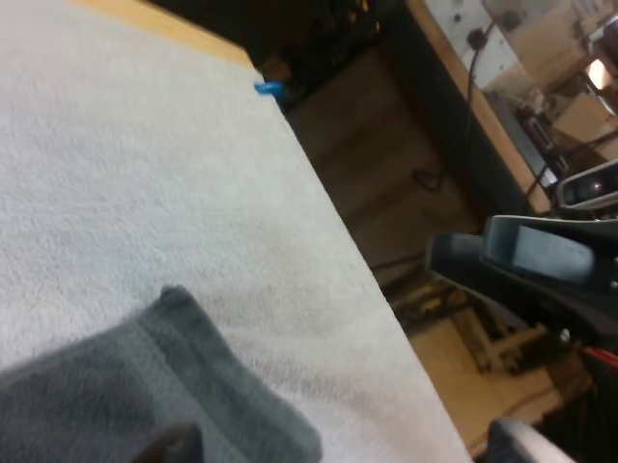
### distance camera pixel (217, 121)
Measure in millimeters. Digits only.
433

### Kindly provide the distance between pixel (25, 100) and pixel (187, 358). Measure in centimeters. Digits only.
15.7

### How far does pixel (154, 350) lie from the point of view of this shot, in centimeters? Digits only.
28.6

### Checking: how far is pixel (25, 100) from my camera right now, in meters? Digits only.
0.305

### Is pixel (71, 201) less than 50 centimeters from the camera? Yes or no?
yes

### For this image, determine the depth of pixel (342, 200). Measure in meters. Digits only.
0.957

